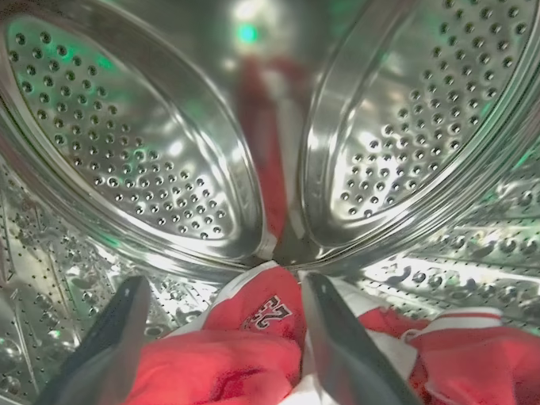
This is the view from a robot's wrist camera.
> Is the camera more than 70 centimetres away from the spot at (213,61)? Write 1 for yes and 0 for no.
0
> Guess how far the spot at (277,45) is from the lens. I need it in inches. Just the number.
13.6
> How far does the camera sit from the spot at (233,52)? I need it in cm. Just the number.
34.7
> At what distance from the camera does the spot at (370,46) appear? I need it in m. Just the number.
0.346
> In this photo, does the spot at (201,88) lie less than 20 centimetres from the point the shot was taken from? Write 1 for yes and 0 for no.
0
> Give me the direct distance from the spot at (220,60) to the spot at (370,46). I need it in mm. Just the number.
126
